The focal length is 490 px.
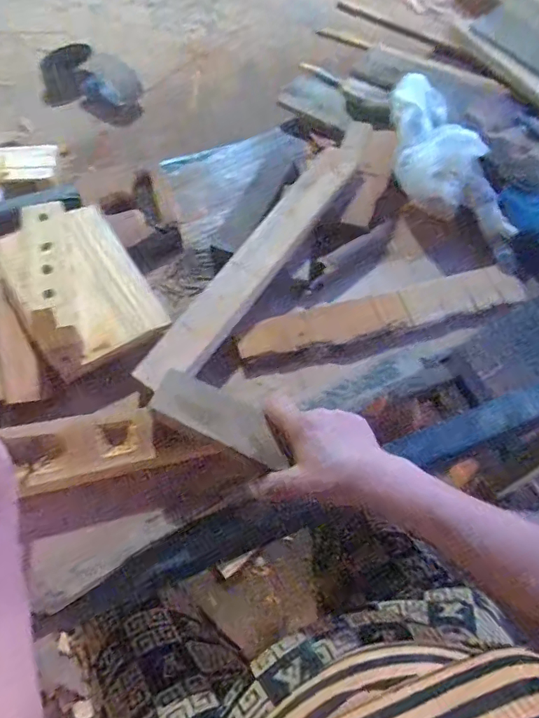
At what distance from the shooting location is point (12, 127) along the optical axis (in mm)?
1961

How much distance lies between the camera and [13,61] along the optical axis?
199.0 centimetres

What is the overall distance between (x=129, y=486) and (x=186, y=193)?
41.4 centimetres

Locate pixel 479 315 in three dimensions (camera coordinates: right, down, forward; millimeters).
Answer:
(237, -49, 557)

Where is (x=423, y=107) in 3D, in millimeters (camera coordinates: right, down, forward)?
(203, -330, 649)

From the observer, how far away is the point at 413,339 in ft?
1.759

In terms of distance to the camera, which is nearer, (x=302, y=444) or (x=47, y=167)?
(x=302, y=444)

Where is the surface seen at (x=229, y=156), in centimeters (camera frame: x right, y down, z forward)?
(-5.6, -28.4, 69.2)

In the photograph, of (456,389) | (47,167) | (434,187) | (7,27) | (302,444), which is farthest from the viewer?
(7,27)

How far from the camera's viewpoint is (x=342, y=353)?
521mm

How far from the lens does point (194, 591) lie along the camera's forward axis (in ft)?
1.925

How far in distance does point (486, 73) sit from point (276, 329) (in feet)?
2.393

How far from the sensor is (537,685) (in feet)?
0.765

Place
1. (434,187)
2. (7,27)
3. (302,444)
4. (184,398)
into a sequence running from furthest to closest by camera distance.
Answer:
(7,27)
(434,187)
(184,398)
(302,444)

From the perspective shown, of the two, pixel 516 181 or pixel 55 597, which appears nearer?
pixel 55 597

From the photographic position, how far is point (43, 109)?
2.064 meters

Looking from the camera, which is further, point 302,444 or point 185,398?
point 185,398

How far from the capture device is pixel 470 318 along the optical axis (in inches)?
21.77

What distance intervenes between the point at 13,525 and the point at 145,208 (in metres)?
0.414

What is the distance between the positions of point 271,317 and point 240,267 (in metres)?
0.065

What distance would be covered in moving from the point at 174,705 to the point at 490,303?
512 mm

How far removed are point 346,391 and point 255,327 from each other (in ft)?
0.388

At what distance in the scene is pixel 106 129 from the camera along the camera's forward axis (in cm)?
195.5
